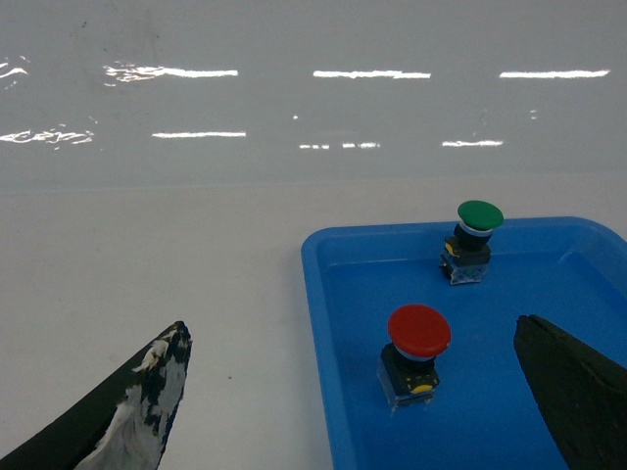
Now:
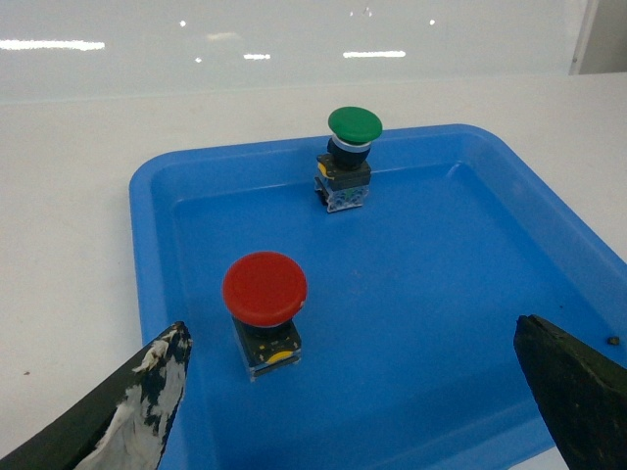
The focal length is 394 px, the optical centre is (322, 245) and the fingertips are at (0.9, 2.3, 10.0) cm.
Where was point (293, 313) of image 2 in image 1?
[439, 352]
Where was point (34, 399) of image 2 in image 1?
[234, 396]
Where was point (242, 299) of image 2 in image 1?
[403, 334]
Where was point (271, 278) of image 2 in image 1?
[424, 323]
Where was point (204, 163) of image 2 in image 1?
[354, 237]
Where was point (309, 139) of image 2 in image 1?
[433, 224]
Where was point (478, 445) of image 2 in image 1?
out of view
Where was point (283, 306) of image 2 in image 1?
[434, 344]
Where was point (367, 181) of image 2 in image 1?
[487, 261]
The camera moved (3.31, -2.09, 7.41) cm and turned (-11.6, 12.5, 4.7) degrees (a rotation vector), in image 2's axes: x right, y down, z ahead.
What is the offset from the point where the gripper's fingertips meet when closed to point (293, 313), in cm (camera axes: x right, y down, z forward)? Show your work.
Match in image 1: (439, 352)
Lens distortion: small
Corrected for the turn = (439, 352) rotated by (11.6, -12.5, -4.7) degrees = (352, 261)
Parallax in x = 352 - 293 = 59 px
Pixels from centre = 352 - 322 = 30 px
Depth = (focal length * move right - pixels from centre * move ahead) / parallax = (394 * 3.31 - 30 * 7.41) / 59 = (1304.14 - 222.3) / 59 = 1081.84 / 59 = 18.3 cm
Right of the camera = (x - centre x) * depth / focal length = (293 - 322) * 18.3 / 394 = -1.3 cm
Down from the camera = (y - centre y) * depth / focal length = (313 - 245) * 18.3 / 394 = 3.2 cm
From the fingertips = (right, down, depth) - fingertips = (-1.3, 3.2, 18.3) - (0.9, 2.3, 10.0) = (-2.2, 0.9, 8.3) cm
Is that point where the fingertips would close? no
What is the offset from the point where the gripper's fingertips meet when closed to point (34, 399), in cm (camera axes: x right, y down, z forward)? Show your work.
Match in image 1: (234, 396)
Lens distortion: small
Corrected for the turn = (234, 396) rotated by (11.6, -12.5, -4.7) degrees = (156, 327)
Parallax in x = 156 - 34 = 122 px
Pixels from centre = 156 - 322 = -166 px
Depth = (focal length * move right - pixels from centre * move ahead) / parallax = (394 * 3.31 - (-166) * 7.41) / 122 = (1304.14 - (-1230.06)) / 122 = 2534.2 / 122 = 20.8 cm
Right of the camera = (x - centre x) * depth / focal length = (34 - 322) * 20.8 / 394 = -15.2 cm
Down from the camera = (y - centre y) * depth / focal length = (399 - 245) * 20.8 / 394 = 8.1 cm
From the fingertips = (right, down, depth) - fingertips = (-15.2, 8.1, 20.8) - (0.9, 2.3, 10.0) = (-16.1, 5.8, 10.8) cm
Is that point where the fingertips would close? no
